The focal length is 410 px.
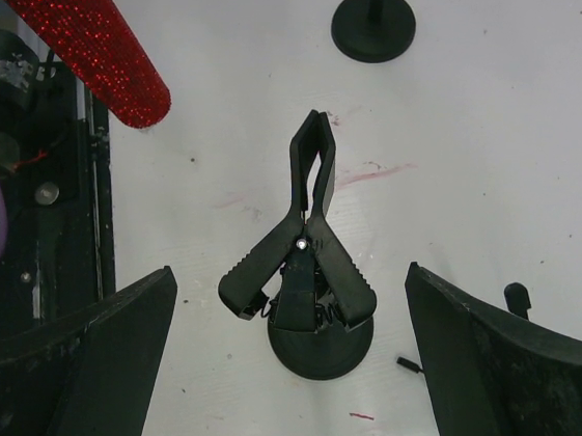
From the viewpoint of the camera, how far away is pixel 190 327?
438mm

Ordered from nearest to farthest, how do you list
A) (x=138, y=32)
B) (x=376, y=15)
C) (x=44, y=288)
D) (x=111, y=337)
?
(x=111, y=337) → (x=44, y=288) → (x=376, y=15) → (x=138, y=32)

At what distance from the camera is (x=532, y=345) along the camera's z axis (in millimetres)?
74

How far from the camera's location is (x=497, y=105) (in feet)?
1.598

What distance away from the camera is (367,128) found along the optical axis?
0.493m

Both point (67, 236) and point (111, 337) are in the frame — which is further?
point (67, 236)

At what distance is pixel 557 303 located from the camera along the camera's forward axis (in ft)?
1.342

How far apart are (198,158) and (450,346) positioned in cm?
44.0

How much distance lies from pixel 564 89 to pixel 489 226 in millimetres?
209

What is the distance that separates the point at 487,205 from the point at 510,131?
0.332 ft

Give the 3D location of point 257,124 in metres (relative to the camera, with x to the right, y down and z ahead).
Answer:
(-0.041, -0.116, 0.509)

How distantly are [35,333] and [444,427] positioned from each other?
0.106 m

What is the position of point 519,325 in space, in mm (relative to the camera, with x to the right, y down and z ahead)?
(51, 24, 88)

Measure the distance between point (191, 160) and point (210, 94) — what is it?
0.094 meters

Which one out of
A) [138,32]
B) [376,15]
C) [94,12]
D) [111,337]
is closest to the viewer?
[111,337]

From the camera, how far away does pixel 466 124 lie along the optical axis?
48.3 cm

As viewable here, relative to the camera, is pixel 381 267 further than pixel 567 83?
No

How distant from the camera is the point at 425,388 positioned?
39.7cm

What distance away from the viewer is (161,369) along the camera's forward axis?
42.7 cm

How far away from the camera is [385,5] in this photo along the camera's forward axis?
0.528 metres

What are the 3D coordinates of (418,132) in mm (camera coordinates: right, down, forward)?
(154, -103, 486)

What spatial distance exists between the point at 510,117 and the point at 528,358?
1.614 feet

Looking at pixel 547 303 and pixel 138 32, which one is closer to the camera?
pixel 547 303
